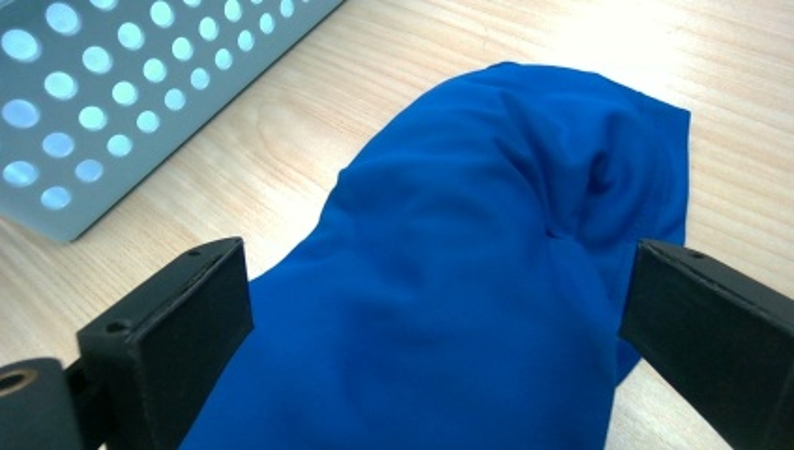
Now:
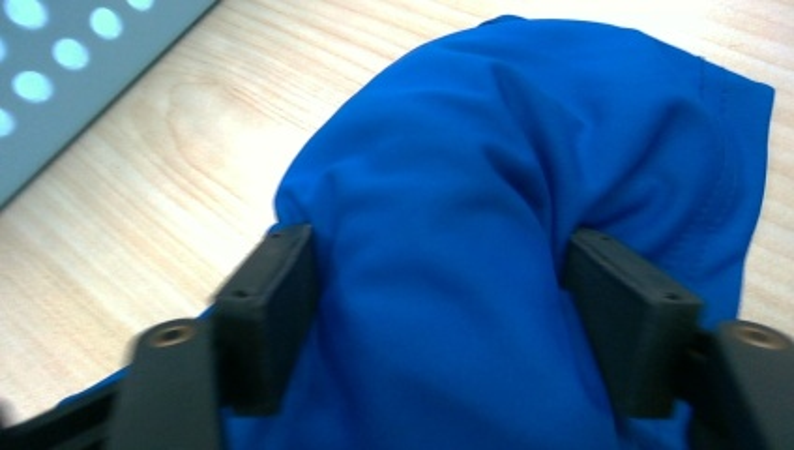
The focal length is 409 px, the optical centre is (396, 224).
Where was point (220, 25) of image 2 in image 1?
[294, 63]
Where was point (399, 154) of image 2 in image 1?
[437, 139]
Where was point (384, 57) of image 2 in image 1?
[418, 88]
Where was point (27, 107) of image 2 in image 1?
[168, 113]
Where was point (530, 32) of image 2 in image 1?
[523, 73]
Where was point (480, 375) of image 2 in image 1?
[489, 257]
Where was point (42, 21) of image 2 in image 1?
[189, 56]
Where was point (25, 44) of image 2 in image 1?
[177, 70]
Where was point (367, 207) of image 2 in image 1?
[418, 168]
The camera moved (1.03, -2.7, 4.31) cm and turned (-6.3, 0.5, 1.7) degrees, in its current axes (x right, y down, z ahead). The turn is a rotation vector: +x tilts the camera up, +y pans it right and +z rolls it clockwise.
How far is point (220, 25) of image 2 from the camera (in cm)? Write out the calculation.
Match in image 1: (294, 63)
Lens distortion: small
Corrected for the turn = (294, 63) rotated by (6.3, -0.5, -1.7) degrees = (279, 11)
Parallax in x = 279 − 220 = 59 px
Pixels from centre = 279 − 396 = -117 px
Depth = (focal length × move right − pixels from centre × move ahead) / parallax = (409 × 1.03 − (-117) × 4.31) / 59 = (421.27 − (-504.27)) / 59 = 925.54 / 59 = 15.7 cm
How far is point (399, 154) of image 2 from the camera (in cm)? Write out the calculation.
Match in image 1: (437, 139)
Lens distortion: small
Corrected for the turn = (437, 139) rotated by (6.3, -0.5, -1.7) degrees = (431, 90)
Parallax in y = 90 − 154 = -64 px
Pixels from centre = 90 − 224 = -134 px
Depth = (focal length × move down − pixels from centre × move ahead) / parallax = (409 × (-2.7) − (-134) × 4.31) / (-64) = (-1104.3 − (-577.54)) / (-64) = -526.76 / (-64) = 8.2 cm
